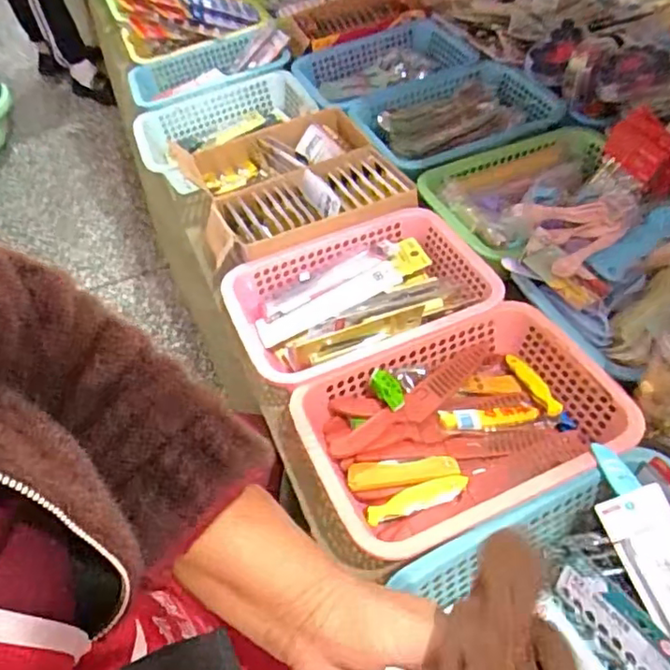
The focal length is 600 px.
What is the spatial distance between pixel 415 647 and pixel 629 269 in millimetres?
570

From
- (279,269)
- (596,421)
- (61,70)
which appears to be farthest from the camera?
(61,70)

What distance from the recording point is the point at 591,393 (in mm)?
619

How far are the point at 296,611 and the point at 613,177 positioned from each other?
0.759 meters

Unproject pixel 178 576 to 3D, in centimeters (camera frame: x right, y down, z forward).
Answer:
(-8.5, 13.1, 32.2)

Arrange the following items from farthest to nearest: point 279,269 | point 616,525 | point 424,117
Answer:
point 424,117 → point 279,269 → point 616,525

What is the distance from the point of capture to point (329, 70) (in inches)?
45.46

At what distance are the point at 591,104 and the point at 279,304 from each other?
1.935ft

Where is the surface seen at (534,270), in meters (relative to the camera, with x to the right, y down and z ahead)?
(0.240, -0.077, 0.718)

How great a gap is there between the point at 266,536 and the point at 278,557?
0.041 feet

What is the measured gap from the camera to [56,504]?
172 mm

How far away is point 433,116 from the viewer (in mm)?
985

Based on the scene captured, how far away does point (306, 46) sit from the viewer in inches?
45.56

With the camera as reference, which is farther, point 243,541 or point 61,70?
point 61,70

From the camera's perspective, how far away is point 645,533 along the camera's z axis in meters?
0.508

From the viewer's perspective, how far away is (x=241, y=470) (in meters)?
0.318

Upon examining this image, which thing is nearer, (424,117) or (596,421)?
(596,421)

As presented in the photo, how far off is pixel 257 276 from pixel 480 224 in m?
0.299

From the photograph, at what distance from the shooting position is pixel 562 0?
1182 mm

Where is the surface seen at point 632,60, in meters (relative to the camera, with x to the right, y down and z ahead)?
(0.434, -0.401, 0.873)

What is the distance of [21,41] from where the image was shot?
7.040ft

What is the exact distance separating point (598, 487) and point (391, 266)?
1.198 ft

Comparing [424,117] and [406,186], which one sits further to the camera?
[424,117]
